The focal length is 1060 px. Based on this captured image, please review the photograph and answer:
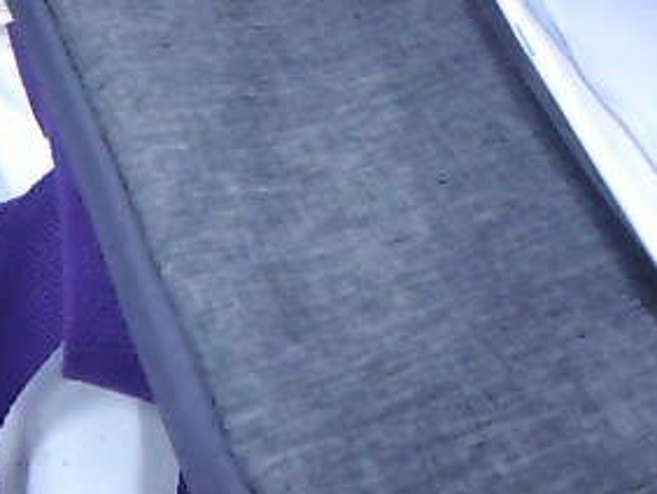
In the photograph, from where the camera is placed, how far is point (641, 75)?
20.4 cm

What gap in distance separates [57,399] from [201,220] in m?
0.10

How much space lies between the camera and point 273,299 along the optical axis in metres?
0.18

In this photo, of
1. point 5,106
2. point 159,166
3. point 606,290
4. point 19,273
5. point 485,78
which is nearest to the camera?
point 606,290

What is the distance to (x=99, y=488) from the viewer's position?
0.821 feet

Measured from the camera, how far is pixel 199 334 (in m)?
0.18

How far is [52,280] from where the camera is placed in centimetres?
25.5

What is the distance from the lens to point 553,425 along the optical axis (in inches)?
6.36

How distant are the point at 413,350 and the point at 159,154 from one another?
71 millimetres

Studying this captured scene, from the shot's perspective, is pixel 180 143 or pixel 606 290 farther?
pixel 180 143

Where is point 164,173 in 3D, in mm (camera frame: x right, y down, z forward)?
(-33, -15, 208)

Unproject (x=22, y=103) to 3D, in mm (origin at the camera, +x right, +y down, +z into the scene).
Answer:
(-91, -43, 311)

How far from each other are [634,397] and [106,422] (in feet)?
0.47

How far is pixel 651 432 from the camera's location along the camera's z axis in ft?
0.53

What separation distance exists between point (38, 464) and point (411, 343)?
12.3 cm

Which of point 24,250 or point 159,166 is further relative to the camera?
point 24,250

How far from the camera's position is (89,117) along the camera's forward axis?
0.731 feet

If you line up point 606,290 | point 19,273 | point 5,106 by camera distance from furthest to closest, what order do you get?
1. point 5,106
2. point 19,273
3. point 606,290

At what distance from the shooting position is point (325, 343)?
175 mm

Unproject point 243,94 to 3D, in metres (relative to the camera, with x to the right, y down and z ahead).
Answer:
(-0.018, -0.033, 0.227)

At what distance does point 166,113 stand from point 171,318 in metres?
0.06

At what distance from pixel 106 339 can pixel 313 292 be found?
52 millimetres
